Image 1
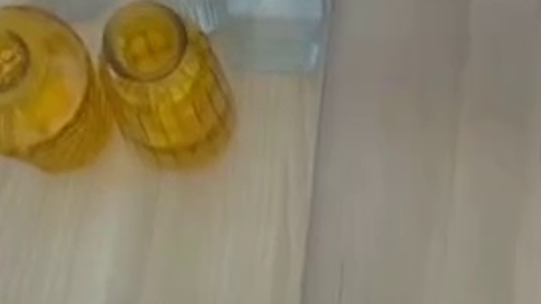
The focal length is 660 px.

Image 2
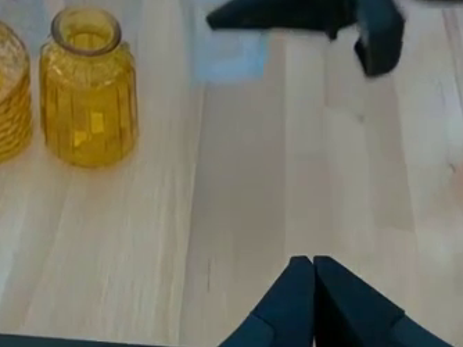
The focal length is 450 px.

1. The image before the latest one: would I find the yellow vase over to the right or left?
Left.
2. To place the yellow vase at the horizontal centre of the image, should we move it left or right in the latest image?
Right.
